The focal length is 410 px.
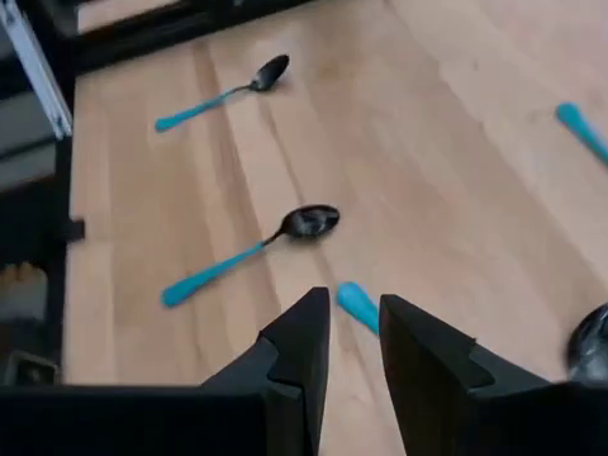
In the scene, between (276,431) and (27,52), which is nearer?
(276,431)

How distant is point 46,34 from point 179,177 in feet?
0.890

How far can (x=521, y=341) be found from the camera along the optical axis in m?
0.284

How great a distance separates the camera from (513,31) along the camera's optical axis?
45.7 cm

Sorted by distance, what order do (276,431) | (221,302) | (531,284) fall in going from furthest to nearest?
(221,302)
(531,284)
(276,431)

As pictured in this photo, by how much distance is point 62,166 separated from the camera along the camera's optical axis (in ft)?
1.545

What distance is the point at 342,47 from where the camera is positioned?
497 mm

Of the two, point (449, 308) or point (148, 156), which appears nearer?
point (449, 308)

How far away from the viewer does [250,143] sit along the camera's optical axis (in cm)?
43.7

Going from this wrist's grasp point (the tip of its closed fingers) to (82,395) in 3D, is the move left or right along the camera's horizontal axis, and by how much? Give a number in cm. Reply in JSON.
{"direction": "left", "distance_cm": 3.4}

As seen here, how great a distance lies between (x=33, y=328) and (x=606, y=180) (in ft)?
1.629

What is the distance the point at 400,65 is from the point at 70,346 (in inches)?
16.99

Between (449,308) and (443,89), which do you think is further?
(443,89)

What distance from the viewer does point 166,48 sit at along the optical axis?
0.563m

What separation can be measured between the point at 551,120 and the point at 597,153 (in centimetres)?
5.2

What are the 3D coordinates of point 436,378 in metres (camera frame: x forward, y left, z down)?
(0.067, -0.022, 0.025)

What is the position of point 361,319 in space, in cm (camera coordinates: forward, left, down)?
(31.3, -4.5, 7.1)

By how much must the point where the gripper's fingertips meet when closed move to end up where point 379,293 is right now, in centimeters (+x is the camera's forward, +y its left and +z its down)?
(21.5, -4.5, 3.3)

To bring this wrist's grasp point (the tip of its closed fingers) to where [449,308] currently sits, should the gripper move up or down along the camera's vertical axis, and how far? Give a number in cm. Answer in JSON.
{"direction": "down", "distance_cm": 4.2}

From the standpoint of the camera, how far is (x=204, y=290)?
0.353 metres

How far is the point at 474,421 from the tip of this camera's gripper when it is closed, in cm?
5.5

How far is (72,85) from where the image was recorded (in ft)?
1.810

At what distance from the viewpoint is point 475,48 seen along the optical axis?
1.484 ft

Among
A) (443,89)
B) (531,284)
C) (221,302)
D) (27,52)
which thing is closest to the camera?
(531,284)

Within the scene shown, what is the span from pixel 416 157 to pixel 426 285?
132 millimetres

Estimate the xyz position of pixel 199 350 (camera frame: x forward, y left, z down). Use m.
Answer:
(0.326, 0.082, 0.097)

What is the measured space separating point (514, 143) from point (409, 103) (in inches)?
4.46
